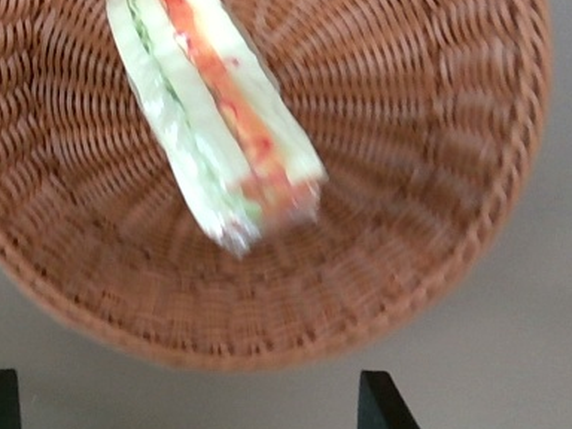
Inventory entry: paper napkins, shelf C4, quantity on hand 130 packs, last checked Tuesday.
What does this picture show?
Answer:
A plastic-wrapped sandwich lies in a round brown woven basket on a plain grey surface, with dark gripper tips at the bottom edge.
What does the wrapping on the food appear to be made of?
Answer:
Clear plastic
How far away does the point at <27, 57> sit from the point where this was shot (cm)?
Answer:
29.6 centimeters
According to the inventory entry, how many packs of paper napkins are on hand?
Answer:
130 packs
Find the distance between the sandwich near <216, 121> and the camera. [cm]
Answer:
21.8 centimeters
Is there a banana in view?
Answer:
No, there isn't.
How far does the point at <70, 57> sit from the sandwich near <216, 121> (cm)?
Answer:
12.6 centimeters
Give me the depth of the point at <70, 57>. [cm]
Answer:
29.4 centimeters
